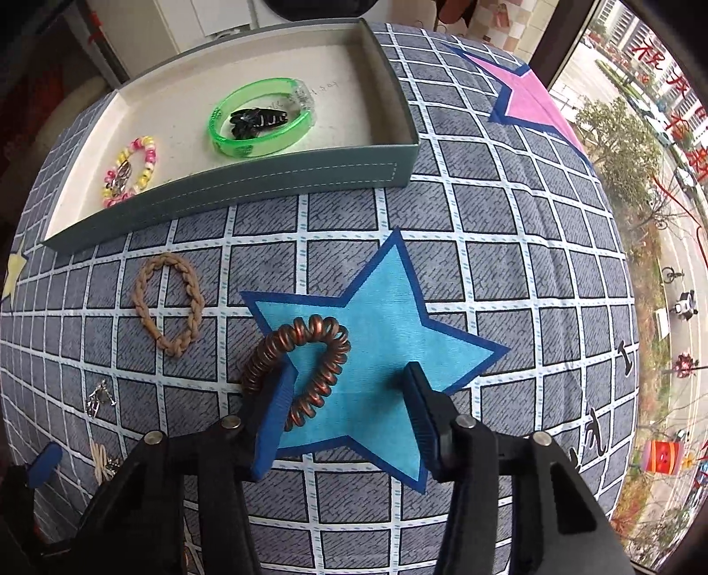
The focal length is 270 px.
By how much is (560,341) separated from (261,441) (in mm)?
166

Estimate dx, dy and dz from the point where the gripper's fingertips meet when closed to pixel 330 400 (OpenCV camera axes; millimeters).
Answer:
(-9, 11, -5)

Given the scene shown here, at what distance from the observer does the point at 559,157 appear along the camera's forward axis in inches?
6.27

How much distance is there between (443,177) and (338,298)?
0.10 m

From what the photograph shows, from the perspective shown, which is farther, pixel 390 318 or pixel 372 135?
pixel 372 135

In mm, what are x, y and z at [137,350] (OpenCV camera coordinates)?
(-128, 30, 128)

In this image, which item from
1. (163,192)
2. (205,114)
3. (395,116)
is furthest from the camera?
(205,114)

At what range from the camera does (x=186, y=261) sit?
0.445 ft

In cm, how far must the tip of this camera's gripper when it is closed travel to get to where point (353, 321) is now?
2.7

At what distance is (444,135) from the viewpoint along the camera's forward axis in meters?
0.16

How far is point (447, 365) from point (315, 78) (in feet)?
0.77

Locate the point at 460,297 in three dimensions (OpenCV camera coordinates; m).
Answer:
(0.059, -0.003, 0.133)

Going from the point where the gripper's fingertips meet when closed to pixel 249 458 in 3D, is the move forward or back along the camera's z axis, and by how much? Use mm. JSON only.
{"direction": "back", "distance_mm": 66}

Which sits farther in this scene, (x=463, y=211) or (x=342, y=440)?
(x=463, y=211)

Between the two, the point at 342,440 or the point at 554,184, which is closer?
the point at 342,440

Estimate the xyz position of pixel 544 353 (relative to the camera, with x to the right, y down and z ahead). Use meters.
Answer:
(0.115, 0.030, 0.126)

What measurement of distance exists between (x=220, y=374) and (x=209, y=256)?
0.07 meters

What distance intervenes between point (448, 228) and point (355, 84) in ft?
0.47

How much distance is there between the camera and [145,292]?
0.14m

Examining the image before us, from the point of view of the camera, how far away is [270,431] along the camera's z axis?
7.8cm

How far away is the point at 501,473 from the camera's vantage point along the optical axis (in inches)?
2.40

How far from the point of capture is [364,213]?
0.14 m

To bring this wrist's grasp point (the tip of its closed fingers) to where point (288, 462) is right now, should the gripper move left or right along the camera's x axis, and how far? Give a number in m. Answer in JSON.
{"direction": "left", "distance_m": 0.030}

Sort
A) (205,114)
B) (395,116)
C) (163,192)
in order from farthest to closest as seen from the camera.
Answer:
(205,114), (395,116), (163,192)

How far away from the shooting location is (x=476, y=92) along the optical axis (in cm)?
17.1

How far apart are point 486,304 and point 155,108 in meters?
0.34

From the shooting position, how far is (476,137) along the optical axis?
0.15 metres
